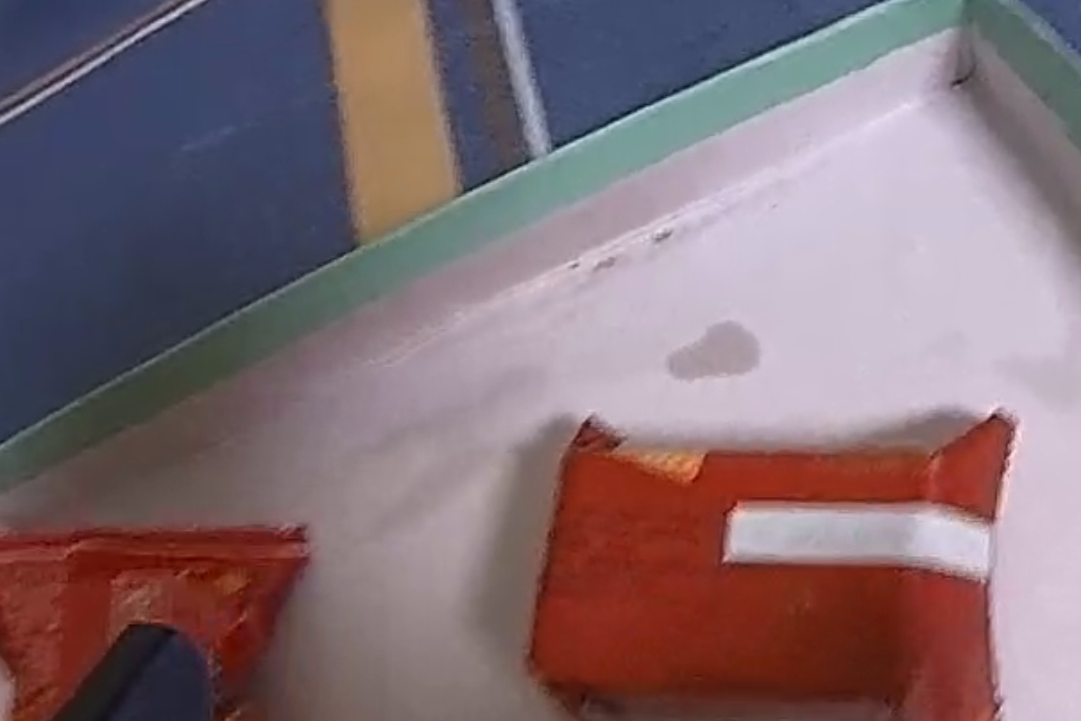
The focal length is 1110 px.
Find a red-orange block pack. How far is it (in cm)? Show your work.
Location: (774, 591)
Edge pixels: (540, 570), (990, 594)
Size in pixels = √((990 - 540)² + (594 - 570)²) = 451 px
True size ≈ 7.1 cm
Distance = focal length · true size / size in pixels = 1110 · 7.1 / 451 = 17.5 cm
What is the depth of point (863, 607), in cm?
15.9
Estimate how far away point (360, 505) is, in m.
0.214
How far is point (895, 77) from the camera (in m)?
0.218
